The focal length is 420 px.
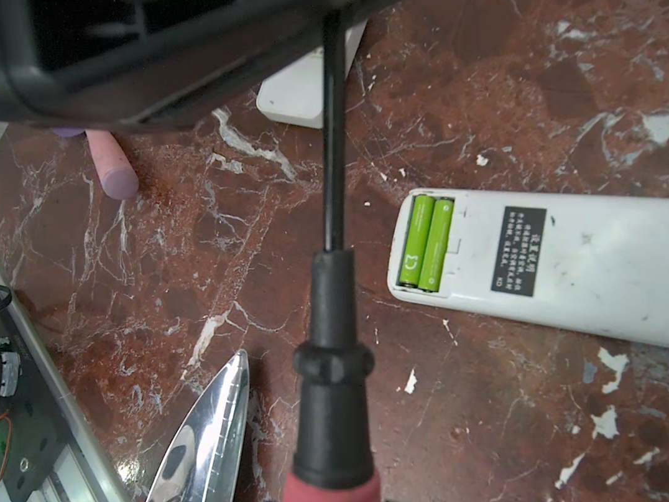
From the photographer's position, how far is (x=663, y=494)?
15.9 centimetres

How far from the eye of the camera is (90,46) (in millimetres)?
62

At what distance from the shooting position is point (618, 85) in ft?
0.671

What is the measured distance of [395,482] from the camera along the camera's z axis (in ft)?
0.660

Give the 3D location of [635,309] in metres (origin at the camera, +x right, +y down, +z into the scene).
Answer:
(0.116, 0.022, 0.164)

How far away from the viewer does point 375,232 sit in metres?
0.240

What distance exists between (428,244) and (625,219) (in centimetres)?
8.1

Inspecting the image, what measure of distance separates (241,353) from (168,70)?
0.649 ft

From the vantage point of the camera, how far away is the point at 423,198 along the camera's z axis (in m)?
0.216

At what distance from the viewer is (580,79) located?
213mm

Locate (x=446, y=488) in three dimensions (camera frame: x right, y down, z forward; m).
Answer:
(0.052, 0.105, 0.191)

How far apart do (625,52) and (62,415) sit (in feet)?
1.389

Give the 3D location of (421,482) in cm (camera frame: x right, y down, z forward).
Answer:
(4.2, 10.5, 19.6)

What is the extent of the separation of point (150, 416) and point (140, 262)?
0.356ft

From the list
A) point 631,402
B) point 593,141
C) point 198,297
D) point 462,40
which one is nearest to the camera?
point 631,402

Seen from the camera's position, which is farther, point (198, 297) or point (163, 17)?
point (198, 297)

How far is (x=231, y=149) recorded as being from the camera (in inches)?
12.11

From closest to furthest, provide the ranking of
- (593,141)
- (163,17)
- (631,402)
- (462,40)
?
1. (163,17)
2. (631,402)
3. (593,141)
4. (462,40)

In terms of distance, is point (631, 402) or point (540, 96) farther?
point (540, 96)

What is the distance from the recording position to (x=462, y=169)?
0.227 m

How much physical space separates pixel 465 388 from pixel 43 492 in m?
0.328

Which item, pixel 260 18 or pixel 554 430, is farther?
pixel 554 430
